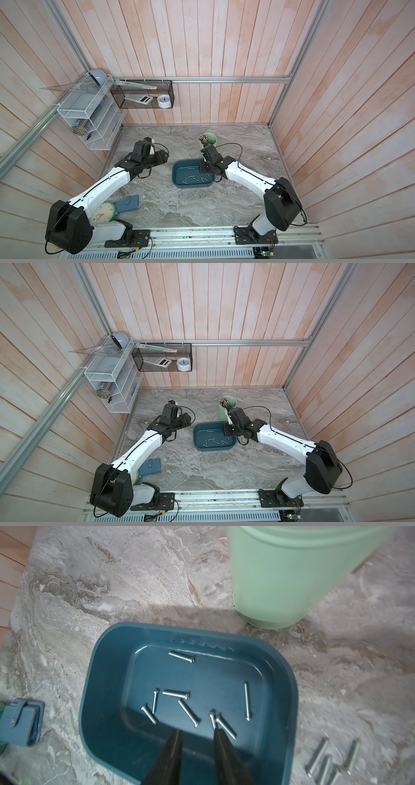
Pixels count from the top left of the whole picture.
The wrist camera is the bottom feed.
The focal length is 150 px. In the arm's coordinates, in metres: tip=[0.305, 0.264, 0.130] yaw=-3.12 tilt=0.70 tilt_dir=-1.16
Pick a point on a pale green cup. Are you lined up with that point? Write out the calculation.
Pale green cup: pixel (280, 577)
Spot straight below the gripper: (225, 707)
Error right in the picture ≈ 0.057 m
Error up in the picture ≈ 0.102 m
Picture right, in the arm's axes = (cos(yaw), sin(yaw)) = (cos(-3.12), sin(-3.12)) = (-1.000, -0.022)
Picture up, in the arm's axes = (-sin(yaw), cos(yaw)) = (0.022, -1.000)
Move = error right × picture right + error up × picture up = 0.057 × (-1.000, -0.022) + 0.102 × (0.022, -1.000) = (-0.055, -0.103) m
Target = tip + move = (0.305, 0.264) + (-0.055, -0.103) = (0.250, 0.161) m
Length of the move = √((-0.055)² + (-0.103)²) = 0.117 m
Lined up (within 0.02 m)? 0.117 ≥ 0.02, so no
